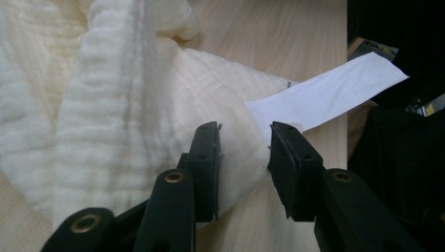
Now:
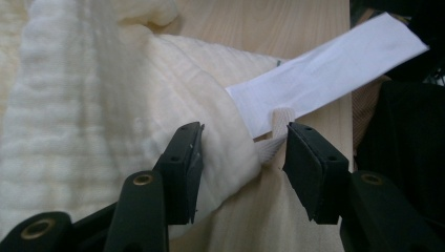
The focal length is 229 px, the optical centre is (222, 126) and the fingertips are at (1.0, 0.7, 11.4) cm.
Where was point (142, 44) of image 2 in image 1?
[171, 55]
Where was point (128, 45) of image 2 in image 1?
[158, 55]
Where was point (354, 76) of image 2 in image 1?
[348, 100]
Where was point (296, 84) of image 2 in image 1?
[302, 104]
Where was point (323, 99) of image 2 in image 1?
[324, 117]
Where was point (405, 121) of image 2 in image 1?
[389, 143]
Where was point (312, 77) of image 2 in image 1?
[315, 98]
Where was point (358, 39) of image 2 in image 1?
[352, 70]
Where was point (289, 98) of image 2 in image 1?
[296, 115]
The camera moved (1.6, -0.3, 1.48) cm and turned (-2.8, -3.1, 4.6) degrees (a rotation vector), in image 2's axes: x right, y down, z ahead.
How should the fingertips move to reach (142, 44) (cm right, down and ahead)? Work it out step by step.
Same point in image 1: (171, 55)
Lens distortion: small
Corrected for the turn = (171, 55) rotated by (2.8, 3.1, -4.6) degrees = (177, 47)
Shift in x = 177 - 142 = 35 px
Pixels from centre = 177 - 222 = -45 px
Depth = (focal length · move right - pixels from centre · move ahead) / shift = (229 · 1.6 - (-45) · 1.48) / 35 = (366.4 - (-66.6)) / 35 = 433 / 35 = 12.4 cm
Right of the camera = (x - centre x) · depth / focal length = (142 - 222) · 12.4 / 229 = -4.3 cm
Down from the camera = (y - centre y) · depth / focal length = (44 - 126) · 12.4 / 229 = -4.4 cm
Offset = (right, down, depth) - fingertips = (-4.3, -4.4, 12.4) - (1.0, 0.7, 11.4) = (-5.3, -5.1, 1.0) cm
Between the fingers? no
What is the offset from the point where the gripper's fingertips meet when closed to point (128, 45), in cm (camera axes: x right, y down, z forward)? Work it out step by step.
Same point in image 1: (158, 55)
Lens distortion: small
Corrected for the turn = (158, 55) rotated by (2.8, 3.1, -4.6) degrees = (164, 49)
Shift in x = 164 - 128 = 36 px
Pixels from centre = 164 - 222 = -58 px
Depth = (focal length · move right - pixels from centre · move ahead) / shift = (229 · 1.6 - (-58) · 1.48) / 36 = (366.4 - (-85.84)) / 36 = 452.24 / 36 = 12.6 cm
Right of the camera = (x - centre x) · depth / focal length = (128 - 222) · 12.6 / 229 = -5.2 cm
Down from the camera = (y - centre y) · depth / focal length = (45 - 126) · 12.6 / 229 = -4.5 cm
Offset = (right, down, depth) - fingertips = (-5.2, -4.5, 12.6) - (1.0, 0.7, 11.4) = (-6.2, -5.2, 1.2) cm
Between the fingers? no
